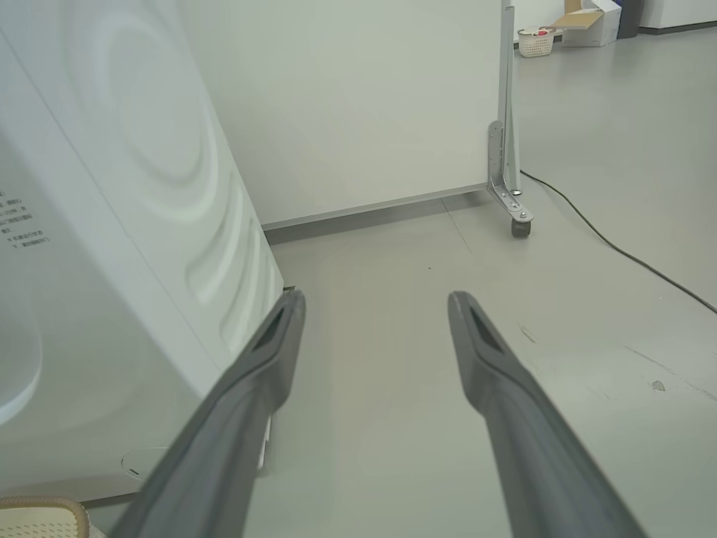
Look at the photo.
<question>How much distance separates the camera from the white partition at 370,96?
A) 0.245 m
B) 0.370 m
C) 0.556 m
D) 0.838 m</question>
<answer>D</answer>
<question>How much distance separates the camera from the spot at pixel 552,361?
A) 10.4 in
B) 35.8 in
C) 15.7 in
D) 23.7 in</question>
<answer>D</answer>
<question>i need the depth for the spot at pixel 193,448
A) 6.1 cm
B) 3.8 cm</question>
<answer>A</answer>
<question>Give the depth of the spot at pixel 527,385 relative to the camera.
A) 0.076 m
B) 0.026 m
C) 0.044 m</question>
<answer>A</answer>
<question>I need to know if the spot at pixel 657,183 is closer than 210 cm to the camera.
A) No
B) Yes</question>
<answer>B</answer>
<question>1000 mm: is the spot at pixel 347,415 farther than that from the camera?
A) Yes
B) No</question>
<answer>B</answer>
